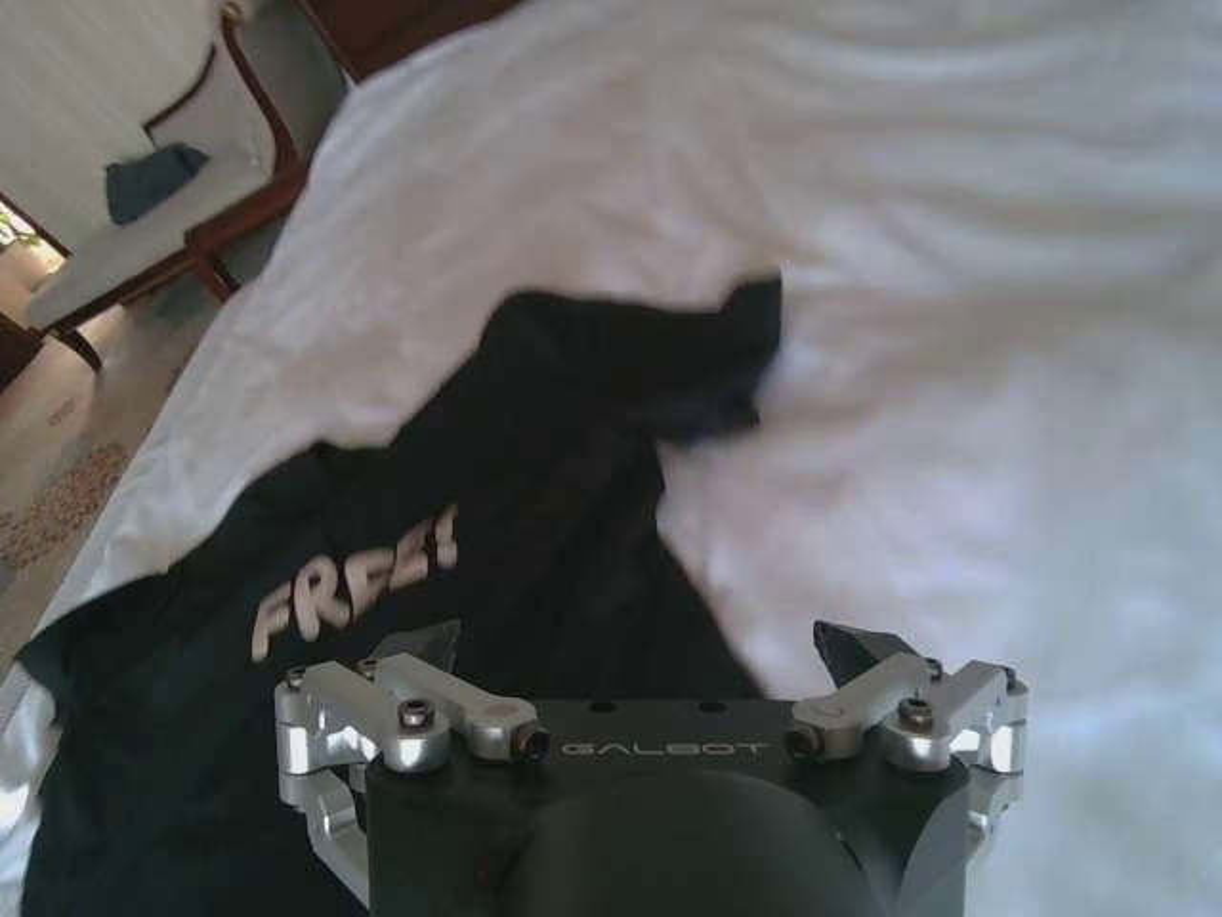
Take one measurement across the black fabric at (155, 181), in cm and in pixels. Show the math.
Physical span: about 43.0 cm
Edges: (108, 197), (200, 167)
Apparent span = sqrt((200 - 108)^2 + (197 - 167)^2) = 97 px
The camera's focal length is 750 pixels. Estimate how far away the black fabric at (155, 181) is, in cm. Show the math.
Distance = focal length * physical span / apparent span = 750 * 43.0 / 97 = 332.5 cm
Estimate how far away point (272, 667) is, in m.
0.51
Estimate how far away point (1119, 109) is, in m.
0.46
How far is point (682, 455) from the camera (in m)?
0.47
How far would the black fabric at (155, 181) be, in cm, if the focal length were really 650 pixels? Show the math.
Distance = focal length * physical span / apparent span = 650 * 43.0 / 97 = 288.1 cm
